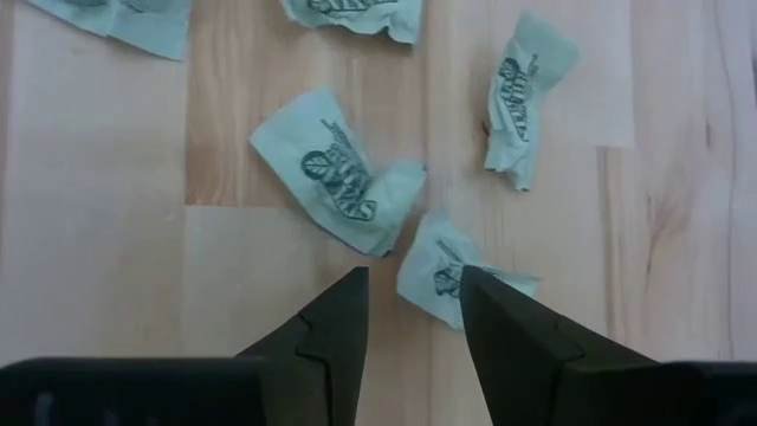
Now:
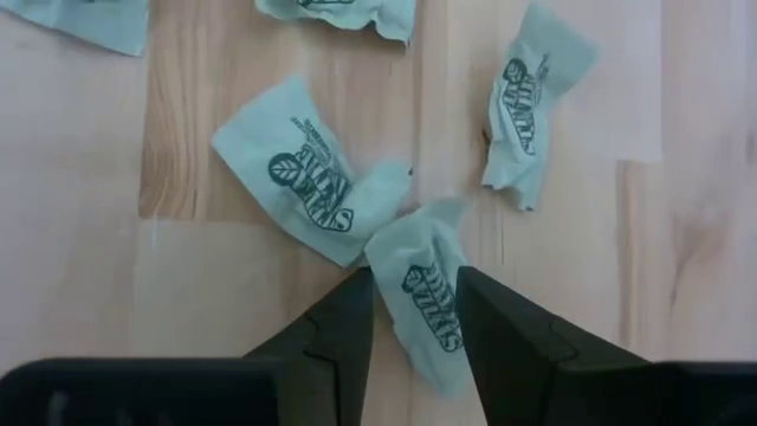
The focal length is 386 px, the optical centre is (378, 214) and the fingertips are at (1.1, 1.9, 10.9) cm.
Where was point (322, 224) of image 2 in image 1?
[348, 214]
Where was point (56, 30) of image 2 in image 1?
[108, 38]
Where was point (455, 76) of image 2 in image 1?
[458, 73]
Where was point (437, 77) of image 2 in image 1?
[441, 74]
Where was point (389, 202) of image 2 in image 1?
[407, 195]
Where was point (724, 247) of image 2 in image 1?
[689, 224]
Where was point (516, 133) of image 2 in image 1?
[512, 122]
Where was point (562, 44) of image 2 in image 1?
[549, 45]
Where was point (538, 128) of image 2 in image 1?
[530, 118]
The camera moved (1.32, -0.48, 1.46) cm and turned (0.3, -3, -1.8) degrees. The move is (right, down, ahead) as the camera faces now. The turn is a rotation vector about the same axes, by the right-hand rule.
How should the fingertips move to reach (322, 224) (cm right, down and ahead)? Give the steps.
Match in image 1: (348, 214)
Lens distortion: small
With the camera's turn undone = (348, 214) rotated by (-0.3, 3, 1.8) degrees = (368, 215)
Parallax in x = 368 - 322 = 46 px
Pixels from centre = 368 - 378 = -10 px
Depth = (focal length · move right - pixels from centre · move ahead) / parallax = (386 · 1.32 - (-10) · 1.46) / 46 = (509.52 - (-14.6)) / 46 = 524.12 / 46 = 11.4 cm
Right of the camera = (x - centre x) · depth / focal length = (322 - 378) · 11.4 / 386 = -1.7 cm
Down from the camera = (y - centre y) · depth / focal length = (224 - 214) · 11.4 / 386 = 0.3 cm
From the fingertips = (right, down, depth) - fingertips = (-1.7, 0.3, 11.4) - (1.1, 1.9, 10.9) = (-2.8, -1.6, 0.5) cm
Is that point where the fingertips would close? maybe
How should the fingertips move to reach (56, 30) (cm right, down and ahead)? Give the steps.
Match in image 1: (108, 38)
Lens distortion: small
With the camera's turn undone = (108, 38) rotated by (-0.3, 3, 1.8) degrees = (143, 39)
Parallax in x = 143 - 56 = 87 px
Pixels from centre = 143 - 378 = -235 px
Depth = (focal length · move right - pixels from centre · move ahead) / parallax = (386 · 1.32 - (-235) · 1.46) / 87 = (509.52 - (-343.1)) / 87 = 852.62 / 87 = 9.8 cm
Right of the camera = (x - centre x) · depth / focal length = (56 - 378) · 9.8 / 386 = -8.2 cm
Down from the camera = (y - centre y) · depth / focal length = (30 - 214) · 9.8 / 386 = -4.7 cm
From the fingertips = (right, down, depth) - fingertips = (-8.2, -4.7, 9.8) - (1.1, 1.9, 10.9) = (-9.3, -6.6, -1.1) cm
Is that point where the fingertips would close? no
